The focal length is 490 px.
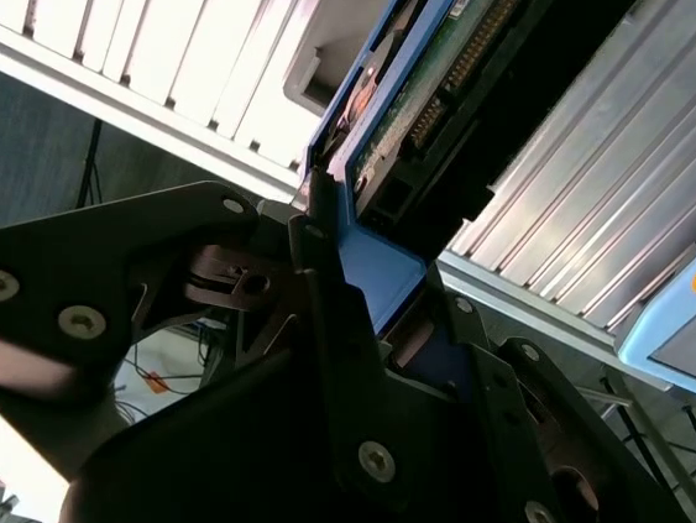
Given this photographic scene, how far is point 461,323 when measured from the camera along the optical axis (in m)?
0.119

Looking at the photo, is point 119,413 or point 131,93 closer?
point 119,413

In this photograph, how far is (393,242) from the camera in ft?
0.431

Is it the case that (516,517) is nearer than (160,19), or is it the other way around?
(516,517)

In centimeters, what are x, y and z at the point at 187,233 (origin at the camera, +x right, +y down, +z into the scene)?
(-3.2, -0.6, 9.5)

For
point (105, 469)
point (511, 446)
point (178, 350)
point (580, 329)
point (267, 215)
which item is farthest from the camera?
point (178, 350)

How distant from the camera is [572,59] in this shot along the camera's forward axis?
4.23 inches

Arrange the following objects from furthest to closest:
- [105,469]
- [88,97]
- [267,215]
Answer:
[88,97] > [267,215] > [105,469]

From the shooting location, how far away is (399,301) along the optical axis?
0.447 feet

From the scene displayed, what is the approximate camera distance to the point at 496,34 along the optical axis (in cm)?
10.8

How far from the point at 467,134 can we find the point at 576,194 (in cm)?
40.6

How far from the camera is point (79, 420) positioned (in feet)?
0.217

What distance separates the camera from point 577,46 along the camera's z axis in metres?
0.106

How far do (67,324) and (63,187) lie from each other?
1.472 meters

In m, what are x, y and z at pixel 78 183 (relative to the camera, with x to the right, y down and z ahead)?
(-0.744, -0.215, 1.313)

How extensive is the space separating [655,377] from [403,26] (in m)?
0.583

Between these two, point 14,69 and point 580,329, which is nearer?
point 14,69

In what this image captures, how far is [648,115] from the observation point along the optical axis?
0.437m

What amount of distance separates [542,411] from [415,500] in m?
0.055

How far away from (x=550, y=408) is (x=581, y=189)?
414mm

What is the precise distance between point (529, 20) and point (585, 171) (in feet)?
1.321

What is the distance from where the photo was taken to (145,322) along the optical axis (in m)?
0.094

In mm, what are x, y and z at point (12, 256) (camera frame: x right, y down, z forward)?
(-50, -1, 71)
